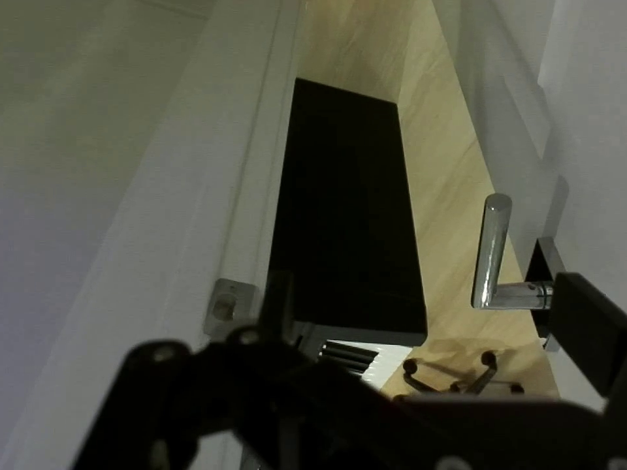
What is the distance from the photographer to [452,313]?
191.4 cm

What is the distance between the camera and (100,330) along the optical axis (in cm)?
37.8

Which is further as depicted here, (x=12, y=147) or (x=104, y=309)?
(x=12, y=147)

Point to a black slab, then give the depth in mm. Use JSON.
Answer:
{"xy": [347, 215], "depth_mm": 905}

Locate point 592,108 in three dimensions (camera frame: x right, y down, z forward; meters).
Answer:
(0.208, -0.095, 0.350)

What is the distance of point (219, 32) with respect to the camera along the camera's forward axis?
0.730m

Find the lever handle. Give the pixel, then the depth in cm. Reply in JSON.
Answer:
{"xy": [492, 251], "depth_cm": 36.5}

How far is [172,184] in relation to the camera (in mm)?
493

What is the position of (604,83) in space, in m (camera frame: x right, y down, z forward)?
(0.206, -0.107, 0.332)

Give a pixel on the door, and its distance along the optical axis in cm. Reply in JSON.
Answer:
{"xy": [620, 130], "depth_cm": 31.5}

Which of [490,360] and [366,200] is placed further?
[490,360]

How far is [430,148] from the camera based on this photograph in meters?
1.438

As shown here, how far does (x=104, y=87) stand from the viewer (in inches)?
30.85

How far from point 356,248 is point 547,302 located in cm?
49.3

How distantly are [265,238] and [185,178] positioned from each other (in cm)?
11.1

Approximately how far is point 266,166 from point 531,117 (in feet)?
0.916

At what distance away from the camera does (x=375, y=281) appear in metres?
0.808

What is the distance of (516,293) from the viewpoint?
1.242 feet

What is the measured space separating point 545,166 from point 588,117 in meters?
0.084

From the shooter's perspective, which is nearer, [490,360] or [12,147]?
[12,147]
